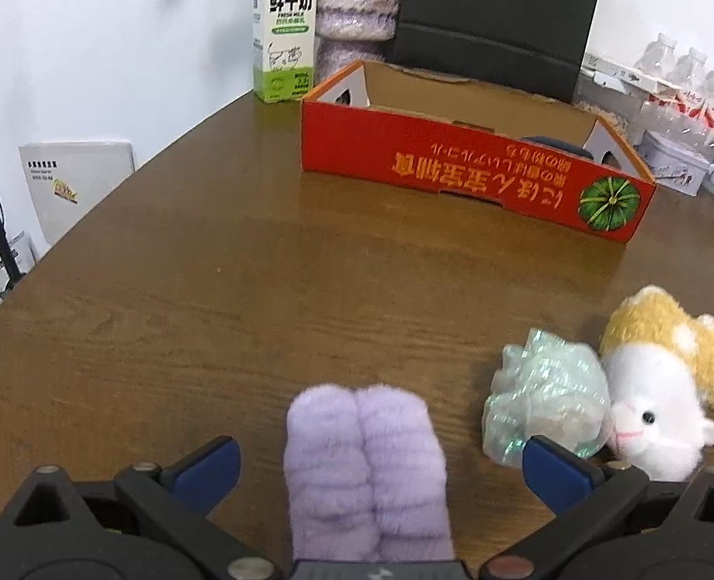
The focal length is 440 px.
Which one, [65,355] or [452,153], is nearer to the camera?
[65,355]

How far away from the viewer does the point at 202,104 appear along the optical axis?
0.778m

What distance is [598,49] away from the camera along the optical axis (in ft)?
1.844

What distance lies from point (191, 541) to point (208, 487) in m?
0.048

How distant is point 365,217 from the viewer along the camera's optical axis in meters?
0.354

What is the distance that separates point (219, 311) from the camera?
0.262 meters

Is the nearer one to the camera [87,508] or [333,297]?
[87,508]

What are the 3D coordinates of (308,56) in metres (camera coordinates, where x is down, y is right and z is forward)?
(-0.327, -0.071, 0.559)

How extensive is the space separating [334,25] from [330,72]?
7.8 cm

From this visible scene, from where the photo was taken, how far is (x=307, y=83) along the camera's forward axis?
1.930 feet

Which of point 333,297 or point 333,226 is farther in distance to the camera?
point 333,226

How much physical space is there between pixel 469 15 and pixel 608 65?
20.5cm

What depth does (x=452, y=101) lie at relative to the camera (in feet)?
1.783

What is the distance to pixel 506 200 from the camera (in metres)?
0.381

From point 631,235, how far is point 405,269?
9.34 inches

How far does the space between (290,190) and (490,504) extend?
300 millimetres

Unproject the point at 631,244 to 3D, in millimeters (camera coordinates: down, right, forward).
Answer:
(-50, 267, 375)

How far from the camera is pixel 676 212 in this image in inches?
18.37

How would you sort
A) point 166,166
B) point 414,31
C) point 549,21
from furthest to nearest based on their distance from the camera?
1. point 414,31
2. point 549,21
3. point 166,166

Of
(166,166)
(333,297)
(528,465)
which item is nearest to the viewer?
(528,465)

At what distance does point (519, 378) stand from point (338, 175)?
283mm

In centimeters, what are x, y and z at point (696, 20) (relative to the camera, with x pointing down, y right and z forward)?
(-46.3, 53.8, 46.2)

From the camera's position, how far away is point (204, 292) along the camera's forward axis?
27.5 cm
